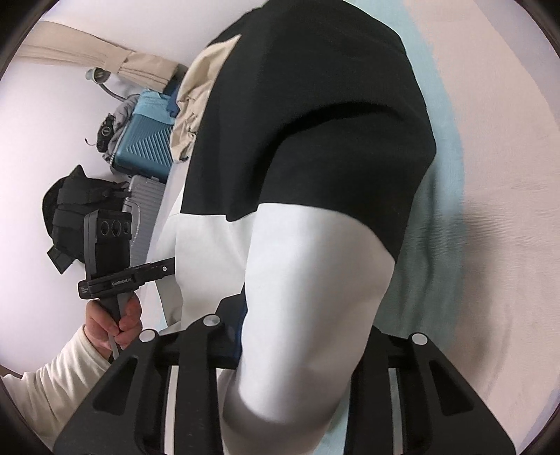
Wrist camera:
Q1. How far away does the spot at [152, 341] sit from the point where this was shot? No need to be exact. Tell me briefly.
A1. Close to 6 cm.

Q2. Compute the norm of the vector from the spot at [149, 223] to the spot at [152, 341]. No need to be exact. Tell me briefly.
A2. They're about 88 cm apart.

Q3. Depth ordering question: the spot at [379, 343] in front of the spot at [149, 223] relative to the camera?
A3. yes

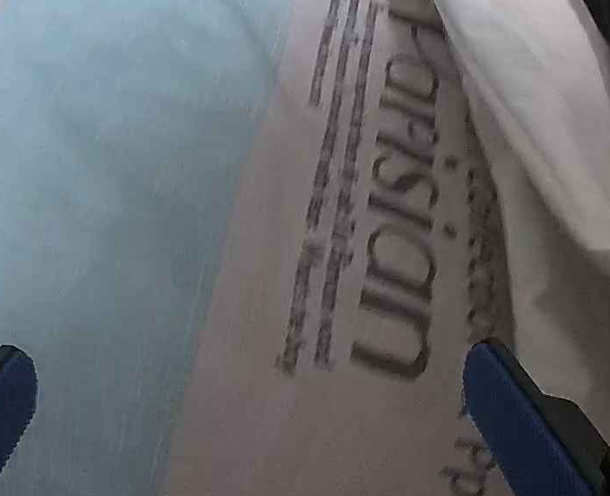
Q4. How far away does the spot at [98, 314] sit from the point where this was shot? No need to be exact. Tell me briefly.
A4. Close to 17 cm.

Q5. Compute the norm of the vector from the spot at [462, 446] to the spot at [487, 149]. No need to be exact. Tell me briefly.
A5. They're about 12 cm apart.

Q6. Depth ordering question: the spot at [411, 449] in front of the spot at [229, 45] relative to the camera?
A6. yes

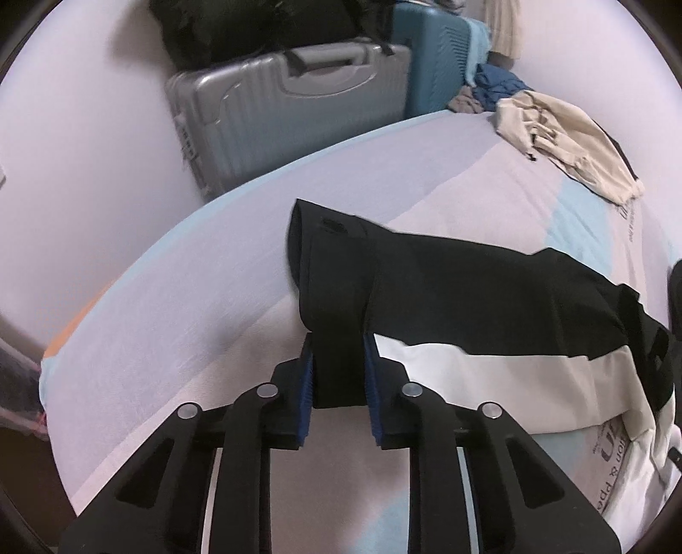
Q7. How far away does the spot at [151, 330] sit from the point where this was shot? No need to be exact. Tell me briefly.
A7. Close to 17 cm.

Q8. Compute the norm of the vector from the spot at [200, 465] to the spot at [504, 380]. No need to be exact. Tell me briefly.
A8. They're about 19 cm apart.

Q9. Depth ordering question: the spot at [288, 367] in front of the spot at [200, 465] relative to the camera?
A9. no

